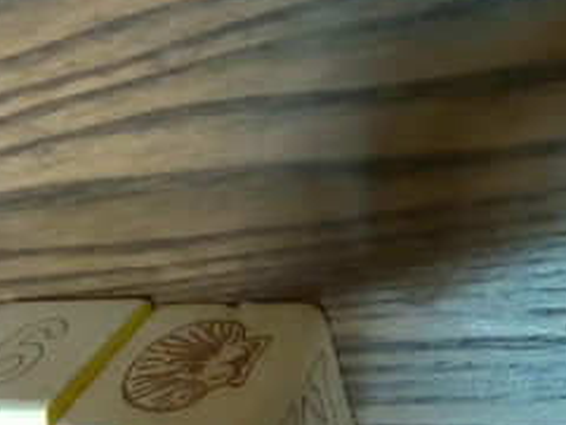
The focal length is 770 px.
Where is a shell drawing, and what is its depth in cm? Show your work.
Pixel: (203, 357)
Edges: (124, 390), (262, 335)
Span in pixels = sqrt((262 - 124)^2 + (390 - 335)^2) = 149 px
Real span ≈ 2.1 cm
Depth = focal length * real span / span in pixels = 770 * 2.1 / 149 = 10.9 cm
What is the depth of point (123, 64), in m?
0.11
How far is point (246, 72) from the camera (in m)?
0.10
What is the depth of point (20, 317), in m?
0.13
